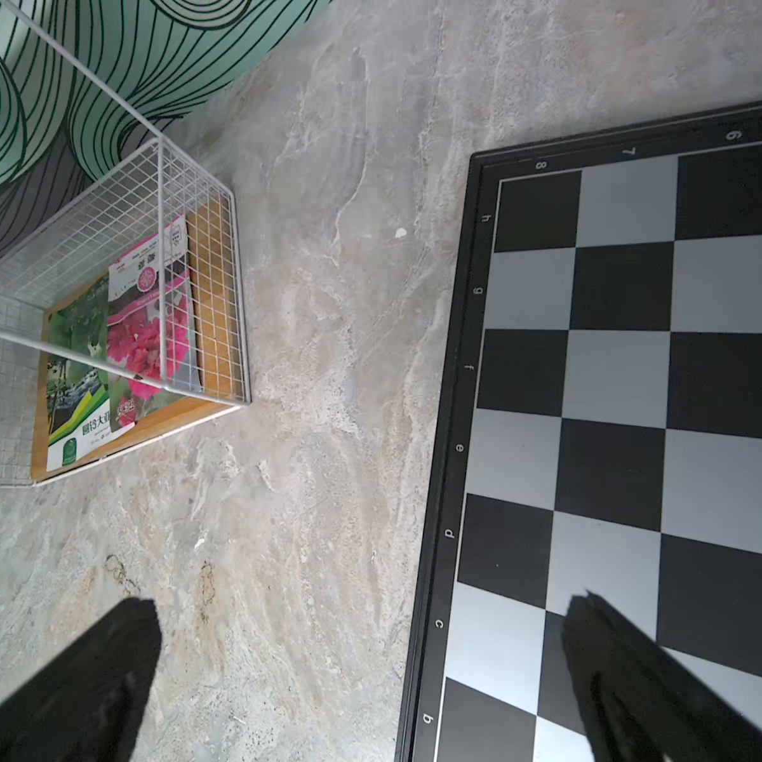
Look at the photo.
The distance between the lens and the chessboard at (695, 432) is 17.7 cm.
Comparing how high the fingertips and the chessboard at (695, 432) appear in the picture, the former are lower.
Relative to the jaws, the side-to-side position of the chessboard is 14.1 cm right.
